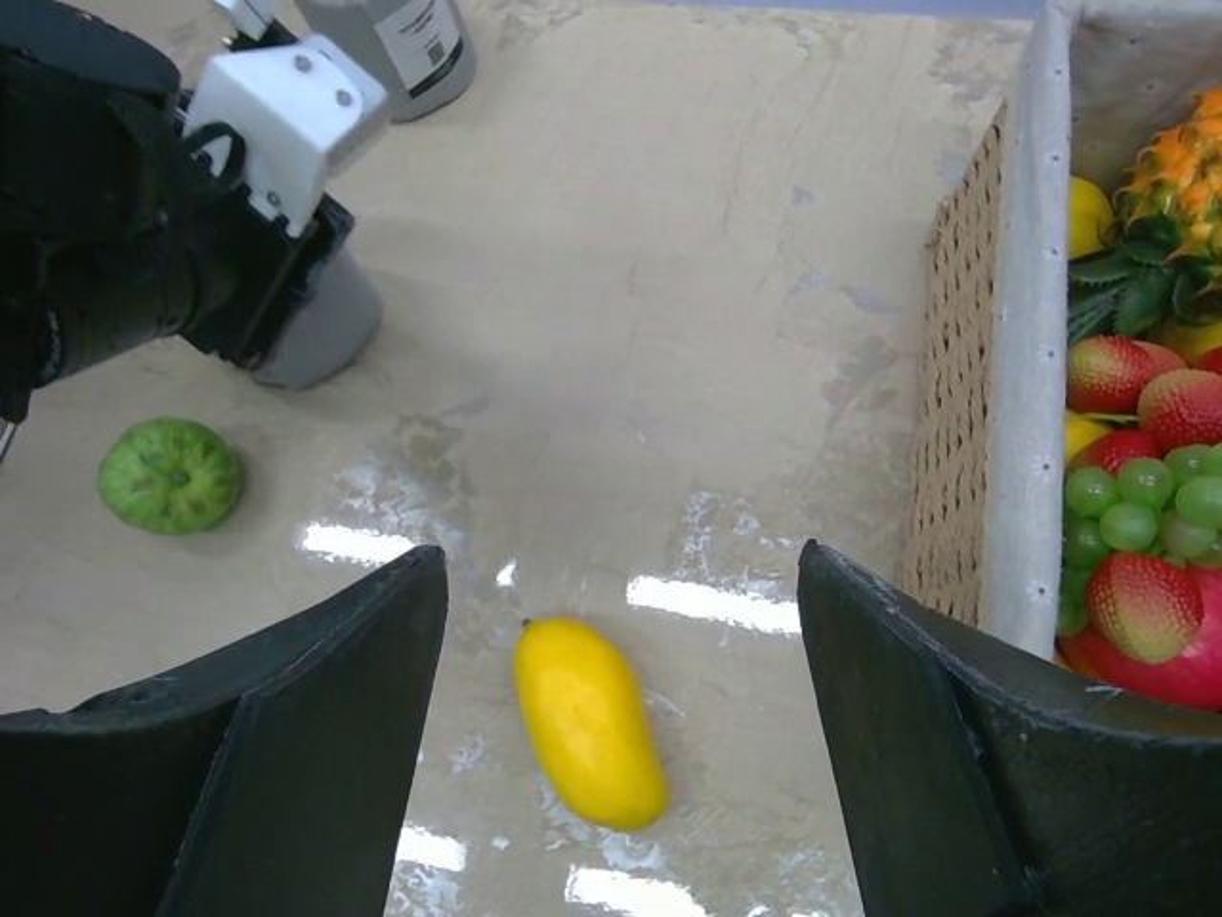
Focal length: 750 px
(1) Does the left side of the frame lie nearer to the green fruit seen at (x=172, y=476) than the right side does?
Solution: yes
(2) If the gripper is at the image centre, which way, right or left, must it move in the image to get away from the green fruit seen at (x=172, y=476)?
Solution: right
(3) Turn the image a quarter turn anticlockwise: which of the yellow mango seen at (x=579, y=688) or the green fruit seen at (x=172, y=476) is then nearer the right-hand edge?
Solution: the yellow mango
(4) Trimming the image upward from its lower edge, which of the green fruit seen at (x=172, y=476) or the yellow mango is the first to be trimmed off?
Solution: the yellow mango
